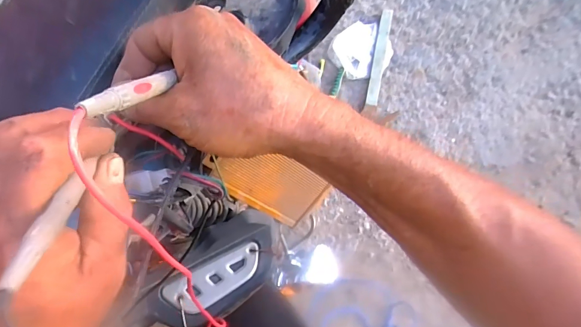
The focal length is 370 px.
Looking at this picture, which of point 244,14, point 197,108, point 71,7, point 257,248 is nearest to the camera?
point 197,108

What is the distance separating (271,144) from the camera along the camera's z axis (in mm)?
208

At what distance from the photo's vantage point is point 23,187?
0.487 ft

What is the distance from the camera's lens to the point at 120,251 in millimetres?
187

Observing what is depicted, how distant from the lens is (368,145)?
20.5cm

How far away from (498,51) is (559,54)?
0.491 ft

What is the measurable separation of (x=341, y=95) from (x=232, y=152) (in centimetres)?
76.2

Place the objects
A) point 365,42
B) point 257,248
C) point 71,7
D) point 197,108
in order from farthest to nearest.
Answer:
point 365,42
point 257,248
point 71,7
point 197,108

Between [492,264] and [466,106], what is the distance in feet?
2.60

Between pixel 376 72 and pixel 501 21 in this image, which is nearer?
pixel 376 72

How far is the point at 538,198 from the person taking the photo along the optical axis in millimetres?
857

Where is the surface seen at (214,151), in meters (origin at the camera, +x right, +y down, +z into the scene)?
(-0.043, -0.007, 0.210)

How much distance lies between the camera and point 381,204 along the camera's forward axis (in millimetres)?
231

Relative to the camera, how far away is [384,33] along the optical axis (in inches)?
38.81

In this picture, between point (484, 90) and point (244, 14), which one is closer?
point (244, 14)

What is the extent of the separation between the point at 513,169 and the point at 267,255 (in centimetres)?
67.3

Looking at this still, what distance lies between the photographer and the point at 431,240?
0.774ft

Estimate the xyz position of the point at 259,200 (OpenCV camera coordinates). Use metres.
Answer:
(-0.026, 0.030, 0.304)

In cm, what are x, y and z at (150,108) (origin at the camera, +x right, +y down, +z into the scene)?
(-7.9, -3.1, 20.6)

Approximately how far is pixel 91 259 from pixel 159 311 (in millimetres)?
318

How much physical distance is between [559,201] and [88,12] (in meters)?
0.94

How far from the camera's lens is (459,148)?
89.2 cm

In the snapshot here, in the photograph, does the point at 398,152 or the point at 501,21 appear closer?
the point at 398,152
